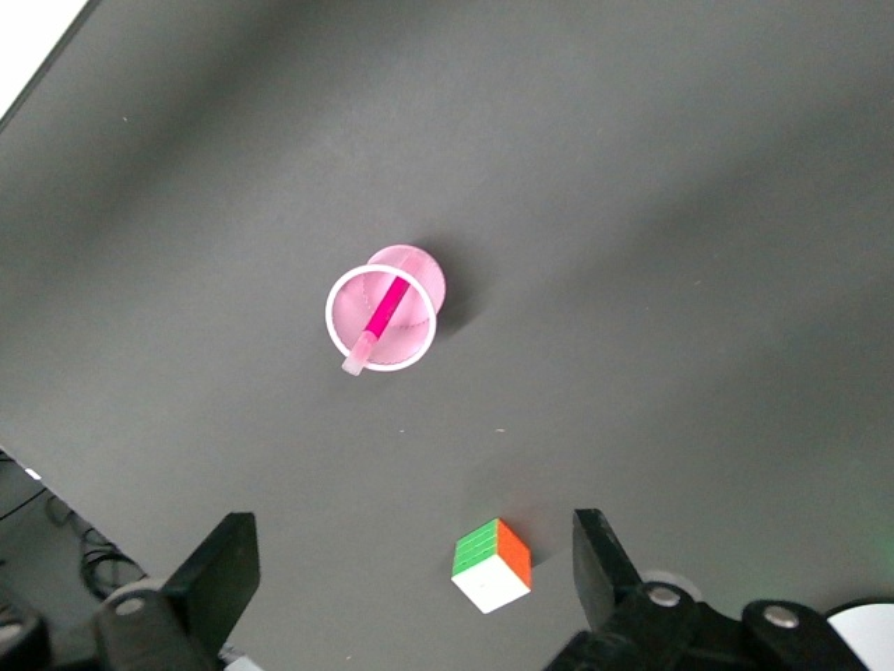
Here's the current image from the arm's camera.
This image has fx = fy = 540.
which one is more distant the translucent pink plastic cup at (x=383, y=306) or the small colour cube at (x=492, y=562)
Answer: small colour cube
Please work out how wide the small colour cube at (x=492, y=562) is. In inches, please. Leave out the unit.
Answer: 3.4
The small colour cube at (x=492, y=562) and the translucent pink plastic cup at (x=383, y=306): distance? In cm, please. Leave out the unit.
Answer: 29.5
